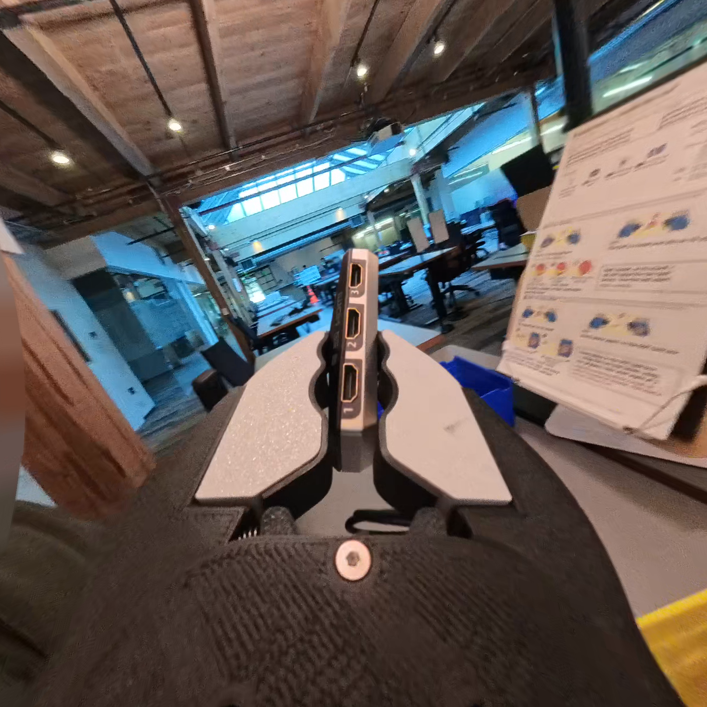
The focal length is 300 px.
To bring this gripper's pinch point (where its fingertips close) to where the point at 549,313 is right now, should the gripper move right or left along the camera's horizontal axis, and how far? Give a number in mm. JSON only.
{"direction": "right", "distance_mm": 334}

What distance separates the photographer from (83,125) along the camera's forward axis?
321.3cm

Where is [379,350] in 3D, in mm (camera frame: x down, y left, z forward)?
(-1, -11, 121)

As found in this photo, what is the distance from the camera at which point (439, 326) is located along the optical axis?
357.8cm

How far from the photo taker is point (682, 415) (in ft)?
1.09

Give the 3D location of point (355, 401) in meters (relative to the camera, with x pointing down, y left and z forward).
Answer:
(0.017, -0.001, 0.106)

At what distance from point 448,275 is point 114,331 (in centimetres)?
537.9

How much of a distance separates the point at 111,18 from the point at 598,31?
7058 mm

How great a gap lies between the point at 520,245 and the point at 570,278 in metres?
2.36

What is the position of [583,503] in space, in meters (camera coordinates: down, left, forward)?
(0.209, -0.321, 0.413)

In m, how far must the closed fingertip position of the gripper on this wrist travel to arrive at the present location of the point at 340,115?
5.96

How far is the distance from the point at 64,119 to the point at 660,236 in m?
4.83

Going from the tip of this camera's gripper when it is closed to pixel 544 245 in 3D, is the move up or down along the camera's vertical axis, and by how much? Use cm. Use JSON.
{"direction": "up", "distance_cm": 18.6}

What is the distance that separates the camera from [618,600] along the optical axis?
4.9 cm

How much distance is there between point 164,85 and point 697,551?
15.750 feet

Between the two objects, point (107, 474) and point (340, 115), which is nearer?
point (107, 474)

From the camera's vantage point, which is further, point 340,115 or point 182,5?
point 340,115

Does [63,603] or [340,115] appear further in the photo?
[340,115]

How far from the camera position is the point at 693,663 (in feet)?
0.75

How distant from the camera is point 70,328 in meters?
4.17

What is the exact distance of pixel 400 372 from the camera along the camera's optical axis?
0.10m

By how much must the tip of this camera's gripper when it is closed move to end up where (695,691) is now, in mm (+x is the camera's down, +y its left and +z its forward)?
(274, -269, 89)

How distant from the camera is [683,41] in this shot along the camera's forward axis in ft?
13.74

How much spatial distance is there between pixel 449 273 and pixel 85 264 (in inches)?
214.63

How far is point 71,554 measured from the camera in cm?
39.5

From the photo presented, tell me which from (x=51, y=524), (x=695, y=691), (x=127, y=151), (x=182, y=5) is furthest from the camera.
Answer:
(x=127, y=151)

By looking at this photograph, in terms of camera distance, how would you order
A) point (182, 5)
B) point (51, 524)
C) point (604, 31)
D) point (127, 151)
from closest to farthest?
1. point (51, 524)
2. point (182, 5)
3. point (127, 151)
4. point (604, 31)
